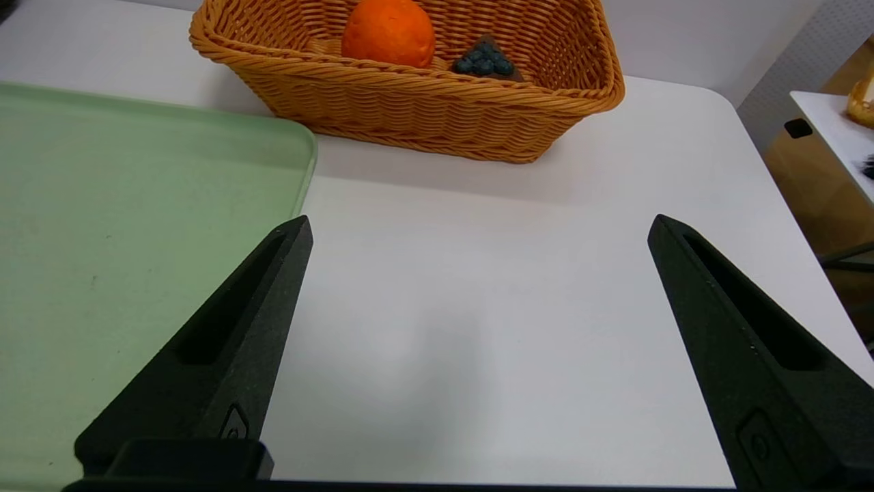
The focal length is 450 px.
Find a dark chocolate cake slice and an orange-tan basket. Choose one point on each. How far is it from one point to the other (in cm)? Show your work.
Dark chocolate cake slice: at (487, 63), depth: about 34.6 cm
Orange-tan basket: at (410, 117), depth: about 33.3 cm
Gap in the image plane: about 7.4 cm
Depth gap = 34.6 - 33.3 = 1.3 cm
Distance = sqrt(gap in the image plane^2 + depth gap^2) = sqrt(7.4^2 + 1.3^2) = 7.5 cm
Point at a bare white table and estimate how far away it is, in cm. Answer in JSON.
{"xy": [477, 307], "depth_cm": 28.9}
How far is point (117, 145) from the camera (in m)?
0.333
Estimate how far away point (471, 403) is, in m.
0.249
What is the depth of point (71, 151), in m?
0.324
